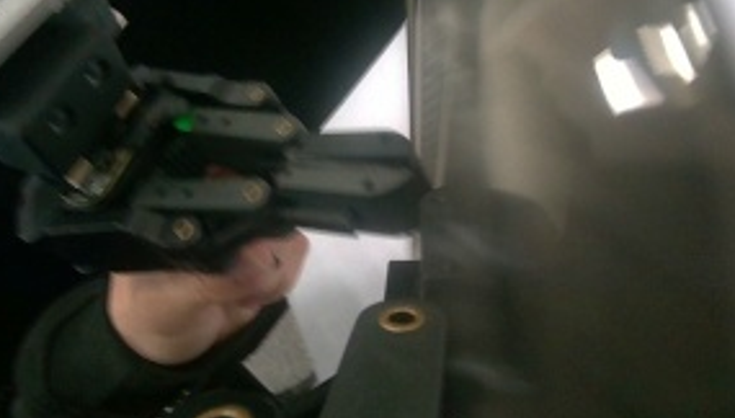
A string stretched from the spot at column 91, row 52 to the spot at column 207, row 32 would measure 53 centimeters.
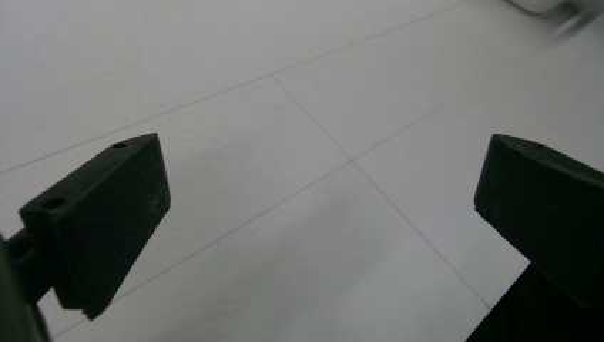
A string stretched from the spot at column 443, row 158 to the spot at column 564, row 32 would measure 27 centimeters.
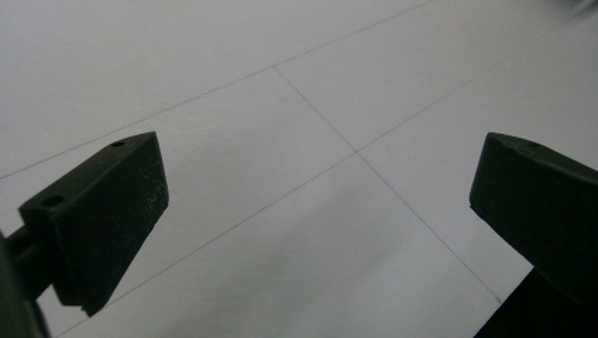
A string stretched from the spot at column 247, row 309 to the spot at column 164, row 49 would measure 19 centimeters.
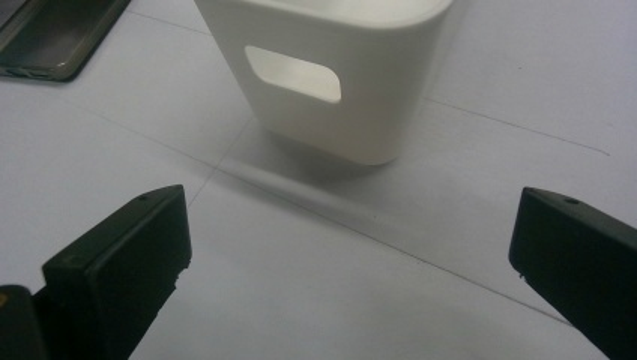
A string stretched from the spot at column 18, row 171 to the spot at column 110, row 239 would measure 20 centimeters.
